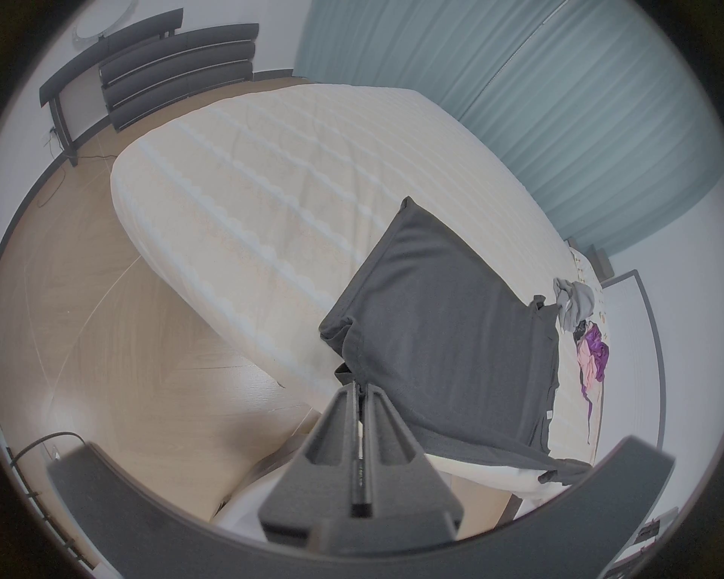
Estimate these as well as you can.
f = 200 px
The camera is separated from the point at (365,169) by 32.5 cm.
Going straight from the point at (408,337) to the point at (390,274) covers 8.6 cm.
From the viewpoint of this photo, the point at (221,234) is 19.6 cm away.
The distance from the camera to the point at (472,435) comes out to 22.2 cm.
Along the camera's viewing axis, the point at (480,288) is 32.6 cm out.
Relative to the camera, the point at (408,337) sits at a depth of 23.7 cm.
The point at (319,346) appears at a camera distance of 20.3 cm.
